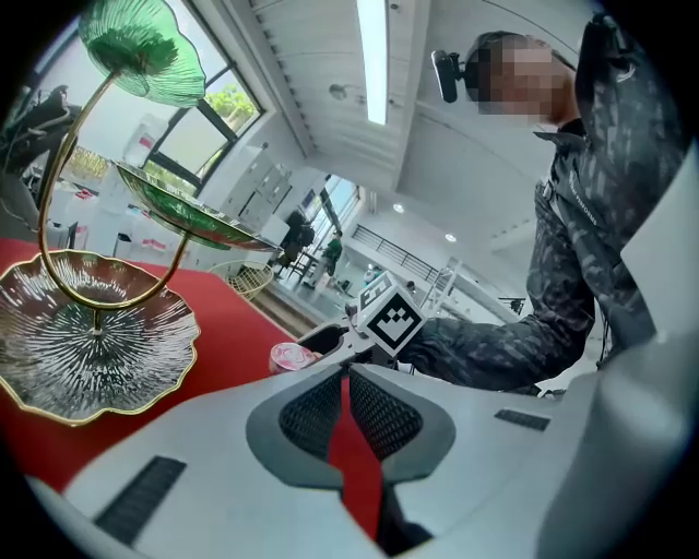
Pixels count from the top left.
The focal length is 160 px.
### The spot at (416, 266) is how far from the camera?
4032 mm

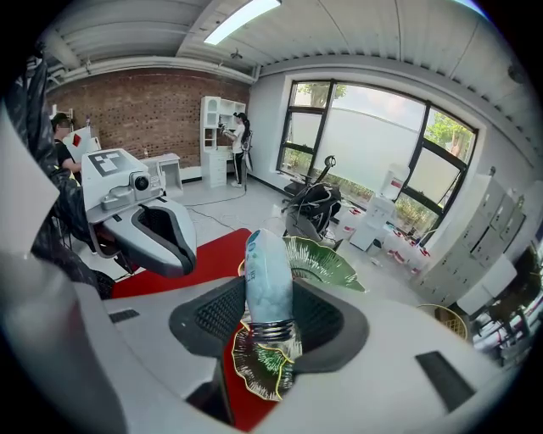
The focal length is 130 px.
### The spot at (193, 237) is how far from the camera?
121 mm

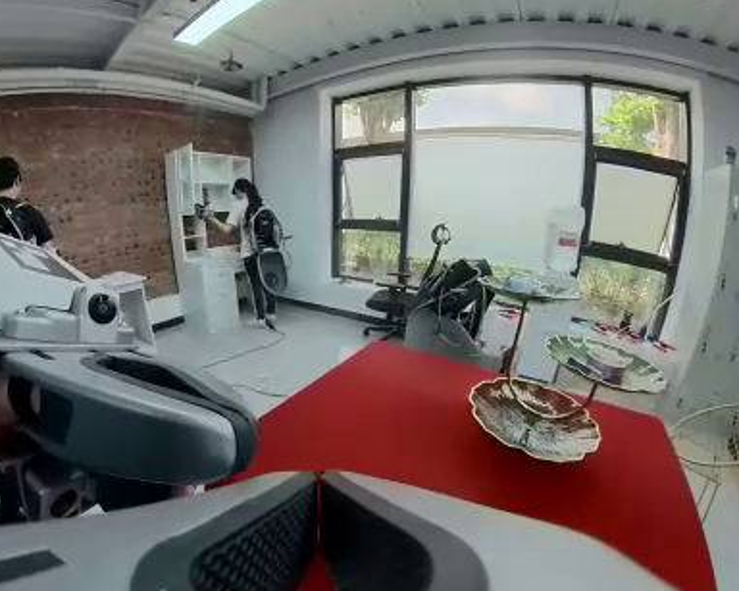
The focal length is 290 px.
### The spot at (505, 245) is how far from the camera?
2878 mm

